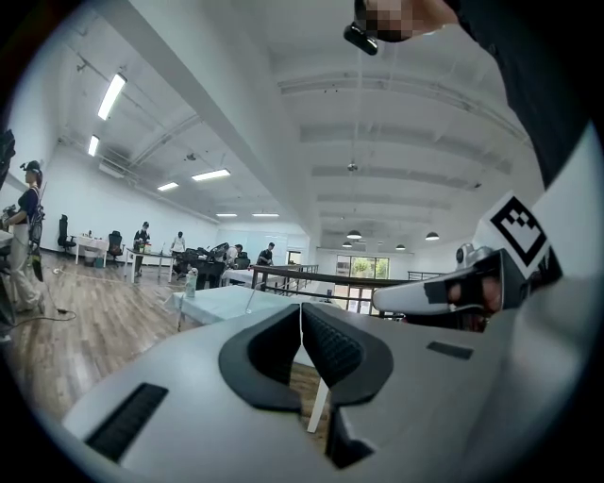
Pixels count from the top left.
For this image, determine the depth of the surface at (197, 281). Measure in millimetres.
approx. 2043mm
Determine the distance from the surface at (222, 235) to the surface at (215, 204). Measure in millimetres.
approx. 1573mm
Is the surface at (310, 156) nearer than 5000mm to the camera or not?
yes
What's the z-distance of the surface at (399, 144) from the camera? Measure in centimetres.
approx. 213cm
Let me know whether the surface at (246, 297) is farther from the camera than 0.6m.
yes
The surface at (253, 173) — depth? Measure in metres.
approx. 1.61m
